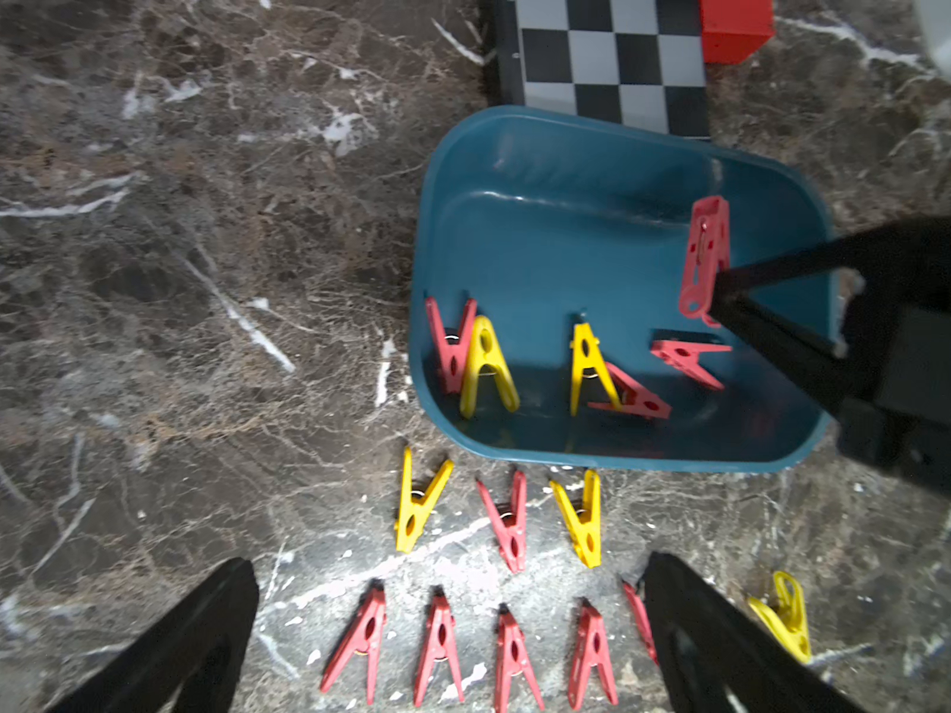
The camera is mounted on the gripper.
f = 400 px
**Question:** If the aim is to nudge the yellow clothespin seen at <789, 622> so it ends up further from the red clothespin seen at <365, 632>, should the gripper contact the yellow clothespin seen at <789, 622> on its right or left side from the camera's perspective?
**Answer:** Left.

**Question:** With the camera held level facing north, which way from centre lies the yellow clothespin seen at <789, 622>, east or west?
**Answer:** East.

